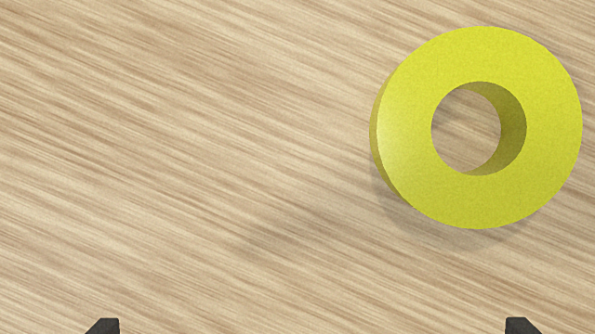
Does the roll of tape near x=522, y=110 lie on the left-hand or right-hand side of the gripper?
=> right
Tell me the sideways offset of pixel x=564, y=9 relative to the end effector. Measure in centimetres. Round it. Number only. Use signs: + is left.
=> -10
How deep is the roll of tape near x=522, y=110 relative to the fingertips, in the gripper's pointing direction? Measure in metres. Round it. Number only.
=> 0.03
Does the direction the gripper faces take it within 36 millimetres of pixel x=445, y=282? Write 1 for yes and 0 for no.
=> 0
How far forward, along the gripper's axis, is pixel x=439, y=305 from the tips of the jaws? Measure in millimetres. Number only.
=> 44
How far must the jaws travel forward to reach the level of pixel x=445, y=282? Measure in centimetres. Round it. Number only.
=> 4
